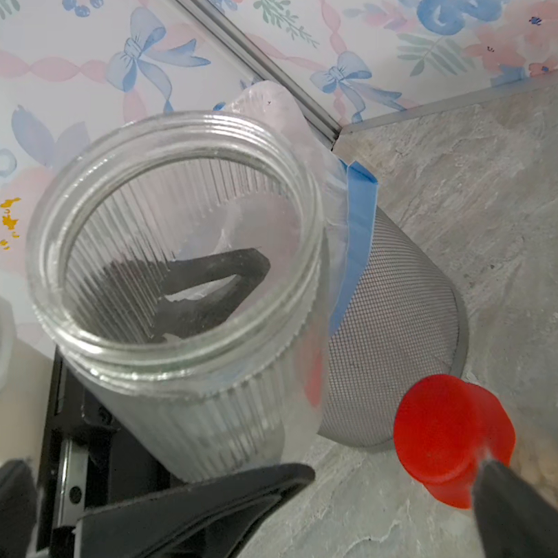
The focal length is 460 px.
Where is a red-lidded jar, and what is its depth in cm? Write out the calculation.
Position in the image: (450, 437)
Edge pixels: (413, 477), (491, 392)
Size in the image = sqrt((491 - 413)^2 + (477 - 392)^2) = 115 px
Physical size: about 7.0 cm
Distance = focal length * physical size / size in the image = 460 * 7.0 / 115 = 28.0 cm
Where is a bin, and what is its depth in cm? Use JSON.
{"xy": [400, 322], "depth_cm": 40.2}
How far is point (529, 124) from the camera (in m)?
0.538
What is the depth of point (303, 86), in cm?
89.9
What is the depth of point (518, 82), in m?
0.591
